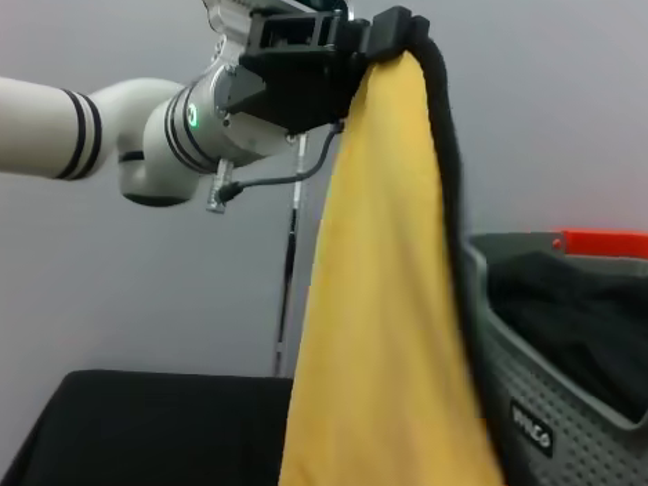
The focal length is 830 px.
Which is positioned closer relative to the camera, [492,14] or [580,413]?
[580,413]

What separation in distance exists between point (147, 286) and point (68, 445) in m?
0.16

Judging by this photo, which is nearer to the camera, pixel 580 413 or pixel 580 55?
pixel 580 413

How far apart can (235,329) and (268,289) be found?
0.169ft

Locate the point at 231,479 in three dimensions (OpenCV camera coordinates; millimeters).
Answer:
(-72, 186, 668)

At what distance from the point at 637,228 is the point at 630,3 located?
217 mm

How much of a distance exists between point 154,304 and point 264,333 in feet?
0.35

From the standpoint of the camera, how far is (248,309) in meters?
0.80

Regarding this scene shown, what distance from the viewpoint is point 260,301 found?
2.621ft

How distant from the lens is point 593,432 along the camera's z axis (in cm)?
53.0

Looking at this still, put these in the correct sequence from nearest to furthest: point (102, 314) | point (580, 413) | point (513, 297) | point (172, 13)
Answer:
point (580, 413), point (513, 297), point (172, 13), point (102, 314)

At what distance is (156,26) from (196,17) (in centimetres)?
3.4

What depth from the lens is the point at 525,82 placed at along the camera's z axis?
75.6 cm

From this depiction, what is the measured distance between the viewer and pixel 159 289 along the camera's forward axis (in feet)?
2.58

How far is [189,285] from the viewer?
2.581 ft

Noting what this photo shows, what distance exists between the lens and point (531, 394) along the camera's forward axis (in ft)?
1.93

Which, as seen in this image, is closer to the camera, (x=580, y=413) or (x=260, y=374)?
(x=580, y=413)

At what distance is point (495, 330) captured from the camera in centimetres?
62.7

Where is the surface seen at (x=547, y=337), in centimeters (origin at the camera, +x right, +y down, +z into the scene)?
(14.9, 6.3, 55.5)

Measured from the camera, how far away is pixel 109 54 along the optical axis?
0.71m

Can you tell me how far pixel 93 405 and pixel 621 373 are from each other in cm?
46.0

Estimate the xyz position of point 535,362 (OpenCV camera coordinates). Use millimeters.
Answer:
(146, 83, 577)

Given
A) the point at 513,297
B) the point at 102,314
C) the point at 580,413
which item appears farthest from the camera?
the point at 102,314
